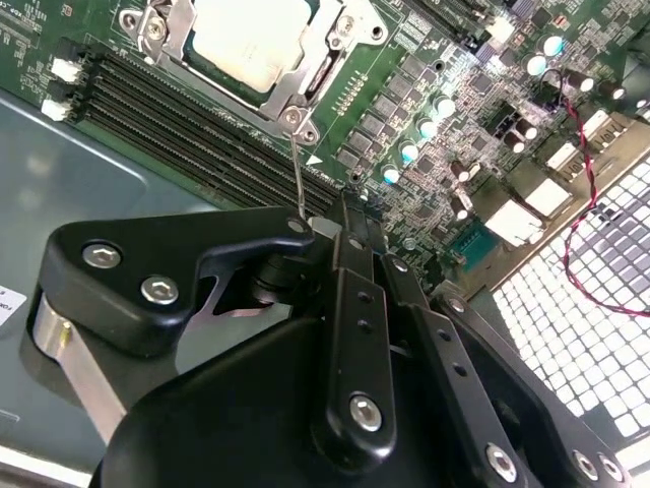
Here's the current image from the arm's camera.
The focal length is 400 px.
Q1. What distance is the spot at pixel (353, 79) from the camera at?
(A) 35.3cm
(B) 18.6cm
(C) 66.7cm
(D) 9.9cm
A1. B

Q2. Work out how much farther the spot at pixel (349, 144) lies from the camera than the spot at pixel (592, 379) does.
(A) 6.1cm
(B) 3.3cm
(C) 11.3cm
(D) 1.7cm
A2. A

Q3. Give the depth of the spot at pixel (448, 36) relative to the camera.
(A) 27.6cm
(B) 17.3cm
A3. B

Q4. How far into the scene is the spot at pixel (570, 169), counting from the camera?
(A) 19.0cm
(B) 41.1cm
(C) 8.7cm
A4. A

